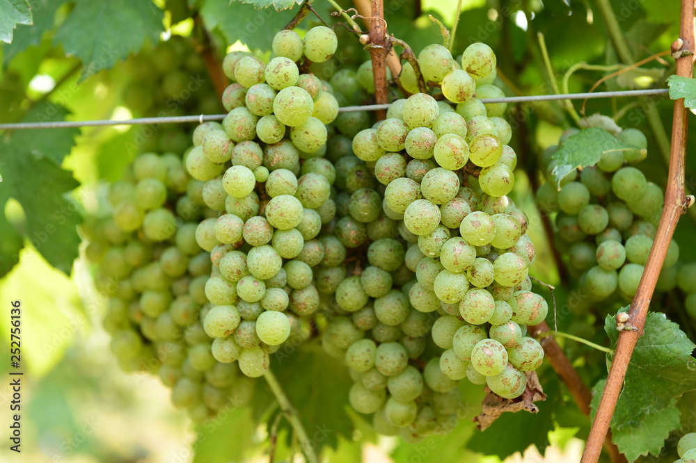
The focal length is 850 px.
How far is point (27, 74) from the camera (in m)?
0.560
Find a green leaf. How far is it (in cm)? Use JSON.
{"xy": [584, 151], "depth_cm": 37.5}
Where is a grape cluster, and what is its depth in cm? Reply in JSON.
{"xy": [161, 284], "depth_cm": 44.7}
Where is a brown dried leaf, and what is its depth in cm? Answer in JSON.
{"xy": [510, 404], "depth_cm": 34.5}
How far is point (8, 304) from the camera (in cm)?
58.9
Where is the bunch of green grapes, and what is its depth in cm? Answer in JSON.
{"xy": [431, 252], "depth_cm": 33.7}
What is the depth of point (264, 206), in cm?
36.1
